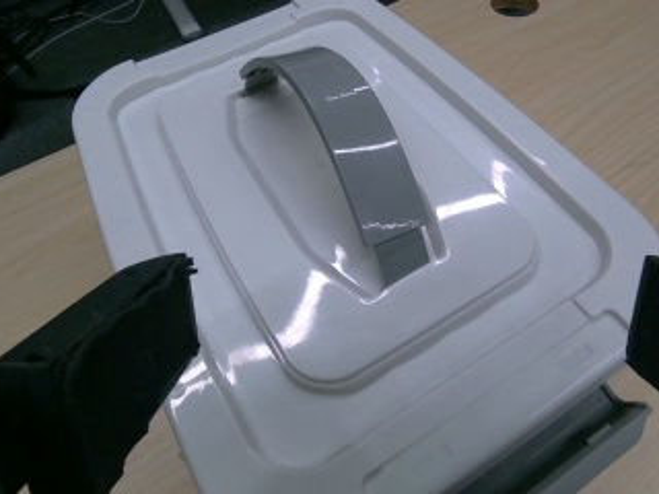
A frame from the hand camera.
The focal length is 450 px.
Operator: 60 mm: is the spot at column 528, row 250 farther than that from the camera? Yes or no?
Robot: Yes
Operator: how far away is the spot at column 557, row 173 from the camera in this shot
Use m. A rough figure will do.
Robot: About 0.16 m.
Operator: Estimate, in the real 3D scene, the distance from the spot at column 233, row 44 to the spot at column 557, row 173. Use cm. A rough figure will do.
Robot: About 18 cm apart.
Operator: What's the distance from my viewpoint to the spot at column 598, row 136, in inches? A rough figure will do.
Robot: 13 in, roughly.
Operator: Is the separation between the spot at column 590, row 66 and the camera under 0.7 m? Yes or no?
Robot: Yes
